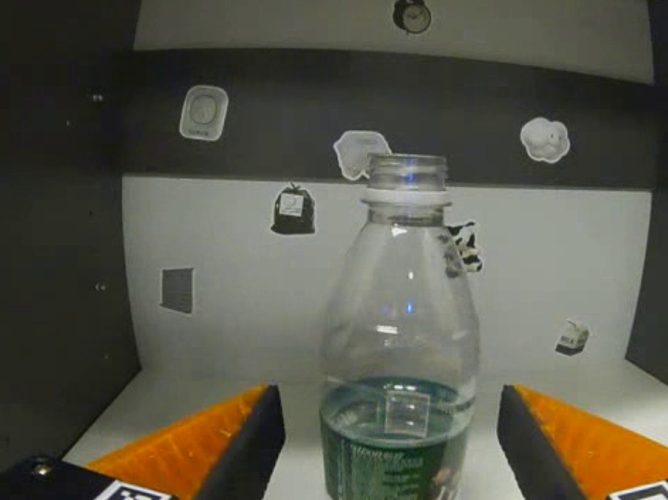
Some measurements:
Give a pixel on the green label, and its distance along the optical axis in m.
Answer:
(397, 387), 0.160 m
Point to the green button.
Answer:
Green button not visible
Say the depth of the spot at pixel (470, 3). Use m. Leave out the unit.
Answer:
0.327
